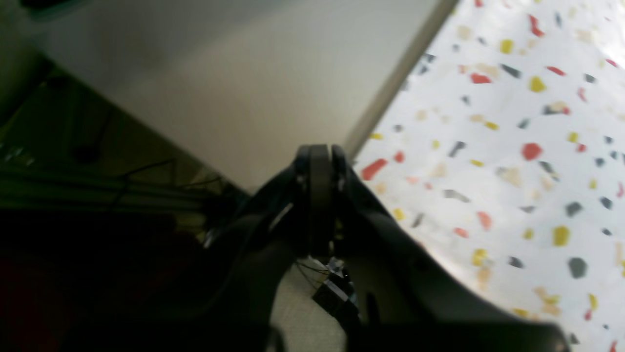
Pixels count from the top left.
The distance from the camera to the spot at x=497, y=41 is 20.1 cm.
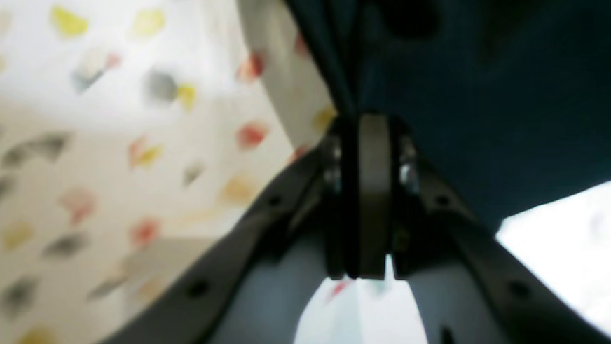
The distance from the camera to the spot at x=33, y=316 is 15.6 cm.
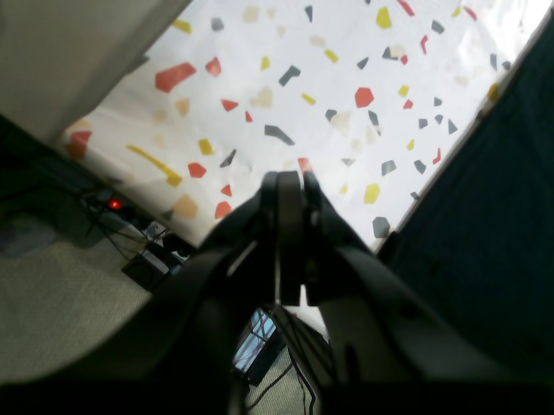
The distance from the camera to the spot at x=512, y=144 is 22.9 cm.
